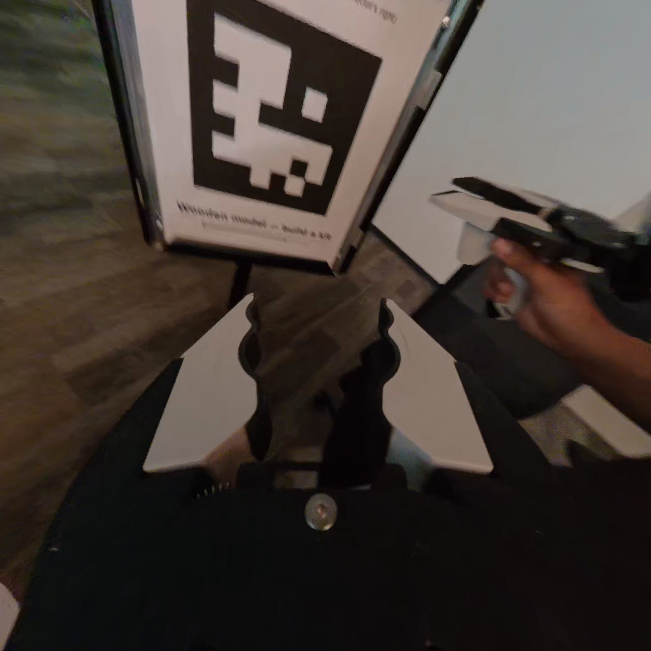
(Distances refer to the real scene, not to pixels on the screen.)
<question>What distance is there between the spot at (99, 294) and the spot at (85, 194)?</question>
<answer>64.3 cm.</answer>
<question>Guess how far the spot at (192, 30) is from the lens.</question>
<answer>19.9 cm.</answer>
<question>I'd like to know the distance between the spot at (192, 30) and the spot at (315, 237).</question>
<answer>20.7 cm.</answer>
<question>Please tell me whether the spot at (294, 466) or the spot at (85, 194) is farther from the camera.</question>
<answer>The spot at (85, 194).</answer>
